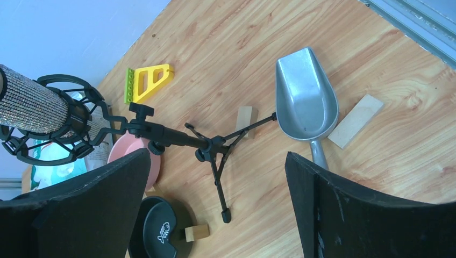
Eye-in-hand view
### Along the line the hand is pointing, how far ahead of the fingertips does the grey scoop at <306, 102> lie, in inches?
Around 6.5 inches to go.

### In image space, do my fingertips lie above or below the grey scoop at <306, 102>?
The fingertips appear below the grey scoop at <306, 102> in the photo.

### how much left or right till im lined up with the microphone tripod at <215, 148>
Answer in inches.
Something like 0.4 inches left.

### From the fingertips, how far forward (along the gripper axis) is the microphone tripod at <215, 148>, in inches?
Around 4.7 inches forward.

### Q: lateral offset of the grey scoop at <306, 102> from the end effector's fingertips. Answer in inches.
For the grey scoop at <306, 102>: 4.9 inches right.

